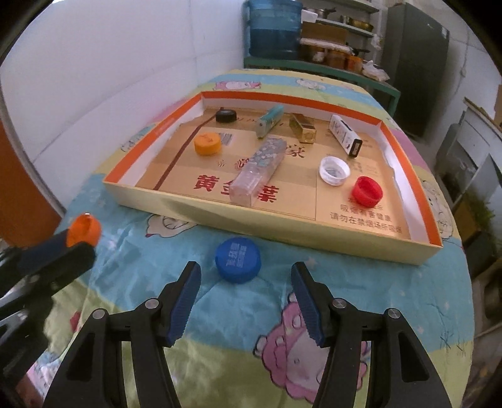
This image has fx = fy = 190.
### Cropping steadily from the right border, which object starts losing pixels first: the orange cap at (84, 230) or the blue cap at (237, 259)?
The blue cap.

### Dragging the orange cap at (84, 230) to the right in the image: toward the centre or away from the centre?
Toward the centre.

